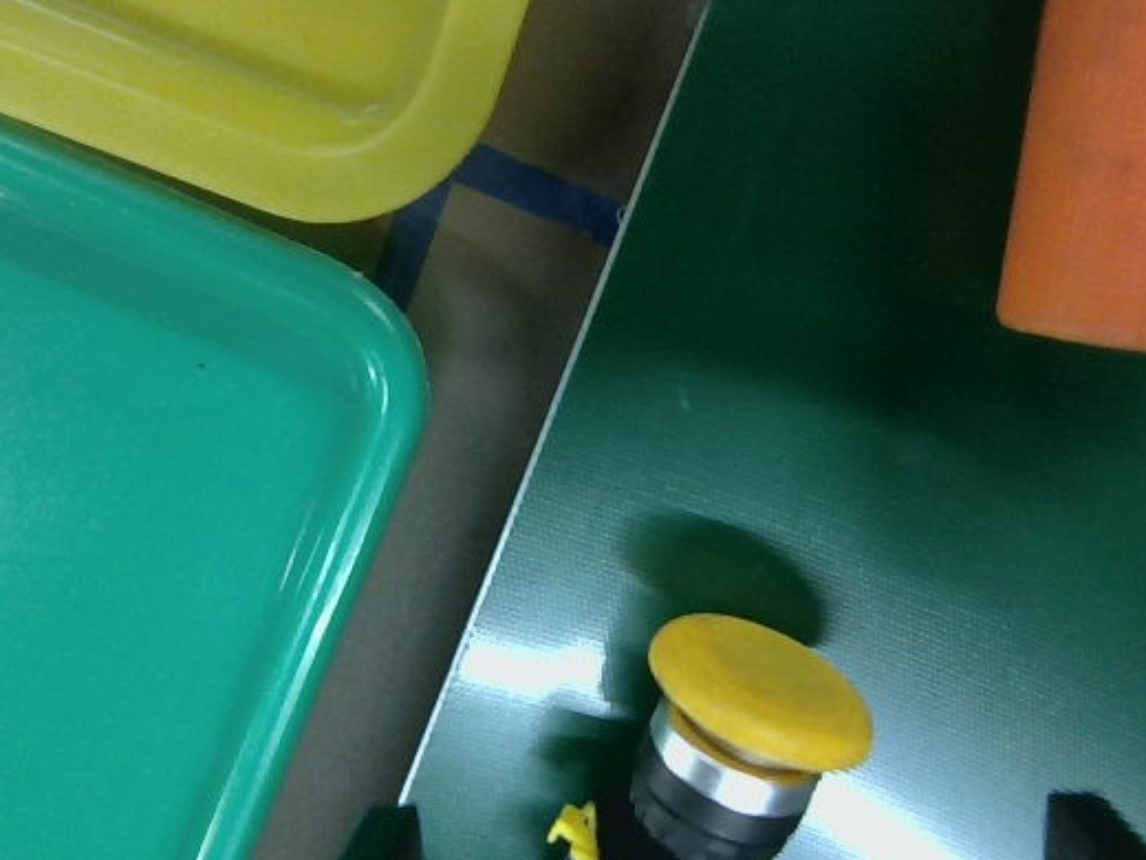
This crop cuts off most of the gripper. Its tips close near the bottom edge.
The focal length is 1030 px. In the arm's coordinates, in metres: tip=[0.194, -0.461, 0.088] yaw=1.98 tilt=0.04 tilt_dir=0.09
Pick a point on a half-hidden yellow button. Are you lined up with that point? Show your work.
Half-hidden yellow button: pixel (761, 693)
Where the gripper would land: (724, 815)
Offset right in the image ≈ 0.006 m
Offset up in the image ≈ 0.019 m
Image right, in the arm's axes = (cos(yaw), sin(yaw)) = (cos(1.98), sin(1.98)) = (-0.398, 0.917)
Image up, in the arm's axes = (-sin(yaw), cos(yaw)) = (-0.917, -0.398)
Move = offset right × image right + offset up × image up = 0.006 × (-0.398, 0.917) + 0.019 × (-0.917, -0.398) = (-0.020, -0.002) m
Target = tip + move = (0.194, -0.461) + (-0.020, -0.002) = (0.174, -0.463) m
Length of the move = √((-0.020)² + (-0.002)²) = 0.02010 m
Lined up (within 0.02 m)? 0.02010 ≥ 0.02, so no
